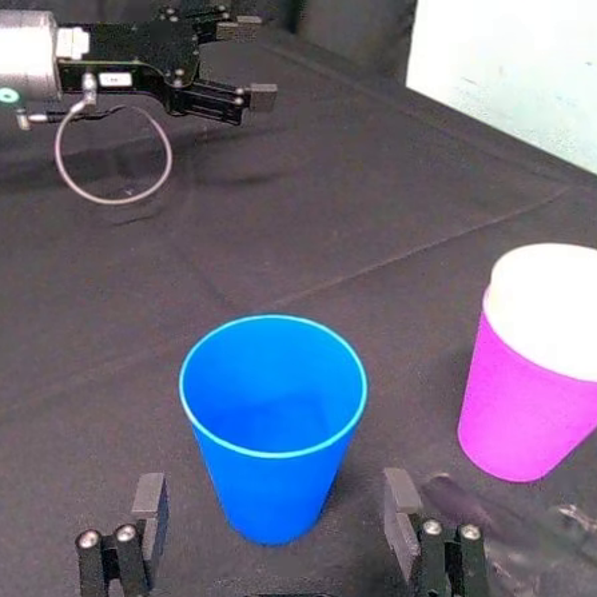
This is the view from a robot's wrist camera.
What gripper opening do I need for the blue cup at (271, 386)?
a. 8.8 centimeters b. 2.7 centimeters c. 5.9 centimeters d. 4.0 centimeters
c. 5.9 centimeters
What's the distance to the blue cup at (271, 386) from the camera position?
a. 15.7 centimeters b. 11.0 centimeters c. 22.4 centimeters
c. 22.4 centimeters
